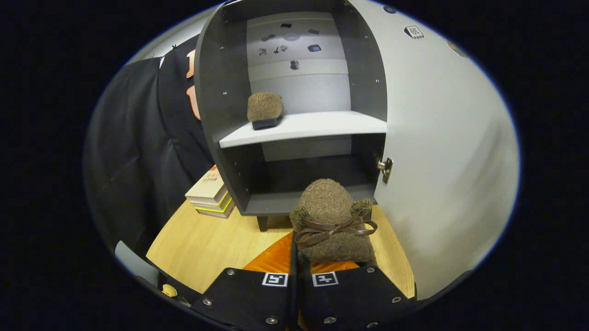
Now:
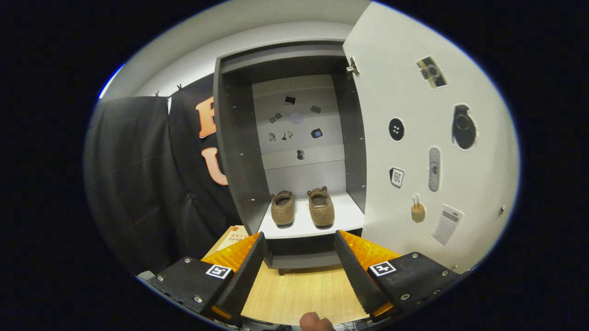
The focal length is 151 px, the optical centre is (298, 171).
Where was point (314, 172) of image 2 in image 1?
[310, 83]
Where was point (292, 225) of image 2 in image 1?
[275, 127]
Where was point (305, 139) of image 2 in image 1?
[300, 52]
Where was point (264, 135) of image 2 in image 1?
[254, 51]
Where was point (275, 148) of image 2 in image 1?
[265, 61]
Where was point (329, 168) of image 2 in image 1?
[329, 81]
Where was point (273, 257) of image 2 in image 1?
[250, 196]
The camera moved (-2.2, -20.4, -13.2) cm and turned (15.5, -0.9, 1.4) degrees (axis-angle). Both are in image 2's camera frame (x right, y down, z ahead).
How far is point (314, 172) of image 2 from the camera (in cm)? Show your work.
In image 1: (310, 83)
Lens distortion: too large to triangulate
Depth ≈ 63.8 cm
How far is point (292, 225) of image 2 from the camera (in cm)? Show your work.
In image 1: (275, 127)
Lens distortion: too large to triangulate
Depth ≈ 42.7 cm
